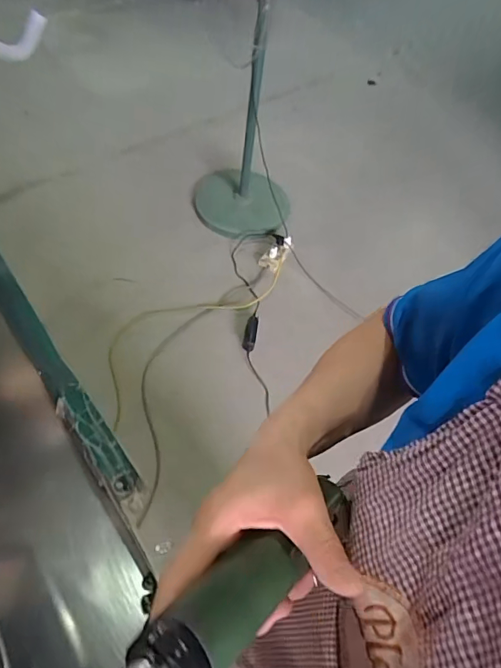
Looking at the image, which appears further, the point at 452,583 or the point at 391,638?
the point at 391,638

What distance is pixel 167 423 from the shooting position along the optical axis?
1513 millimetres

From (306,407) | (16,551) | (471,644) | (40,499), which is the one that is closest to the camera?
(471,644)

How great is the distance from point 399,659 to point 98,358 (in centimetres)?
138.5

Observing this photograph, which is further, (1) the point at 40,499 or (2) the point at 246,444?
(2) the point at 246,444

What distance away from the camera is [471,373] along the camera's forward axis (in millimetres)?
258

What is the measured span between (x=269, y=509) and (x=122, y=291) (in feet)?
5.372

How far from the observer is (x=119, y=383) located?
1533mm

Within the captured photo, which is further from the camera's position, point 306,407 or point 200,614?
point 306,407

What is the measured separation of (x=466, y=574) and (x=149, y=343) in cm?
143.2

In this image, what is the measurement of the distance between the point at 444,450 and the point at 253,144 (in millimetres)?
1834

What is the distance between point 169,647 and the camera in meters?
0.195

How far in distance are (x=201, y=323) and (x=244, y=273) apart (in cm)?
28.5

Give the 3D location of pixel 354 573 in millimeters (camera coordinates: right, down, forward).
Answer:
(54, 126, 236)

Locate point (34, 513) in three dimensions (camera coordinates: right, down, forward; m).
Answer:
(-0.423, 0.352, 0.882)

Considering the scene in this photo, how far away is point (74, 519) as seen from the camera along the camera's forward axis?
2.993 feet

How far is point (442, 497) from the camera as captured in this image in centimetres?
24.9

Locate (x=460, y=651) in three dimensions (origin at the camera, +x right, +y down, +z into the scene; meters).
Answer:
(0.097, 0.147, 0.209)

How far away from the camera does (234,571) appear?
0.774 feet

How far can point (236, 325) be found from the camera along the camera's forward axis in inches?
64.10

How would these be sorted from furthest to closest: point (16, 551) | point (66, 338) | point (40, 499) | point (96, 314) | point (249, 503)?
point (96, 314), point (66, 338), point (40, 499), point (16, 551), point (249, 503)

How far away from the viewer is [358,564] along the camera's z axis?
11.09 inches

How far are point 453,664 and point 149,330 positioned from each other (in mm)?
1453
